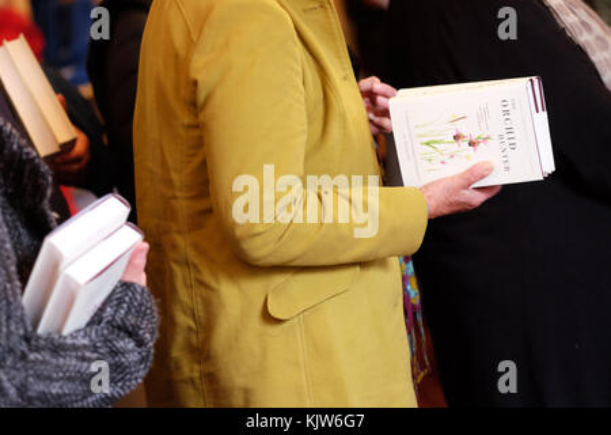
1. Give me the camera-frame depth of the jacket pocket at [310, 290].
About 1.54m
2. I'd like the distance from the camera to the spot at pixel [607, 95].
About 1.78m
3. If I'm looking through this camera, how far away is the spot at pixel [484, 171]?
About 1.59m
